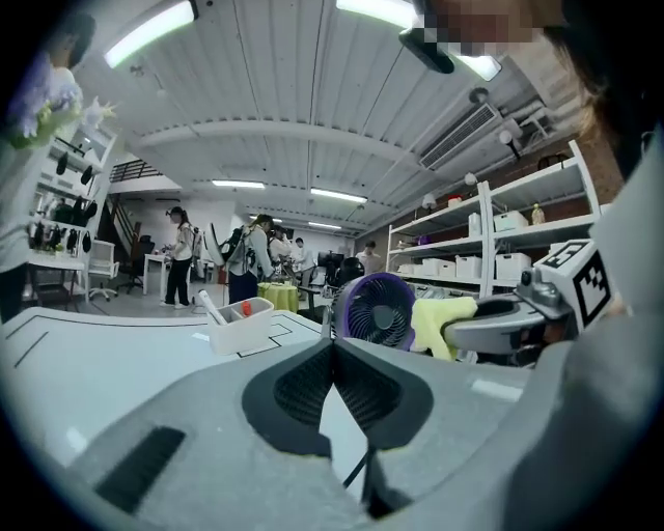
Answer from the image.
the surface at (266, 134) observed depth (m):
1.79
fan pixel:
(376, 311)
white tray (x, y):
(241, 324)
